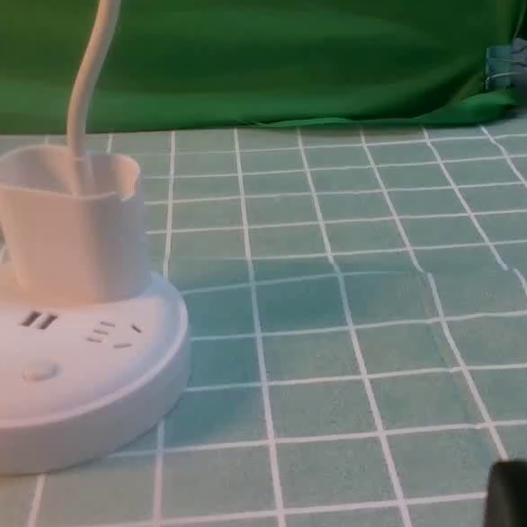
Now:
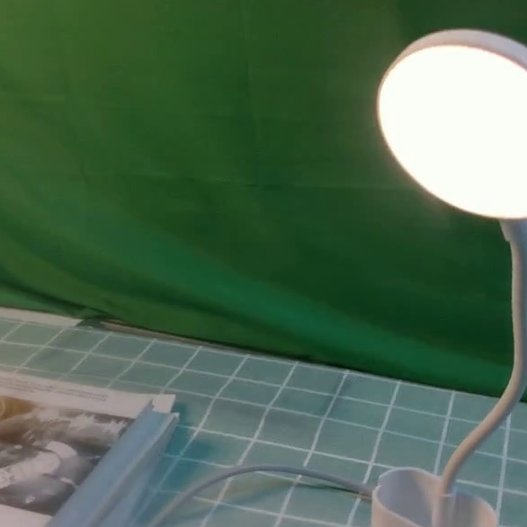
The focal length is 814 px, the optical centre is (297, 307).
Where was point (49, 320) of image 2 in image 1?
out of view
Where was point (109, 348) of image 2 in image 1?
out of view
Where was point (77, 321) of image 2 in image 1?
out of view
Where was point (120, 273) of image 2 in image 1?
out of view
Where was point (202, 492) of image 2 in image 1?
out of view
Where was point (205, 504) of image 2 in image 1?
out of view
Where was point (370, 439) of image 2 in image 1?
hidden
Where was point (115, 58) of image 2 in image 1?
out of view
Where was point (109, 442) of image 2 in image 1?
out of view
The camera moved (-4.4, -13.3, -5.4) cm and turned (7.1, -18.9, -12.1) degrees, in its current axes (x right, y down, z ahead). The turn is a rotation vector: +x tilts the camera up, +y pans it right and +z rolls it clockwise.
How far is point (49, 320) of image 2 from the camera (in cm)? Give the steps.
Match in image 1: out of view, so can't triangulate
Depth: about 81.7 cm
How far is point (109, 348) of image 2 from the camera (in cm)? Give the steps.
Match in image 1: out of view, so can't triangulate
Depth: about 77.5 cm
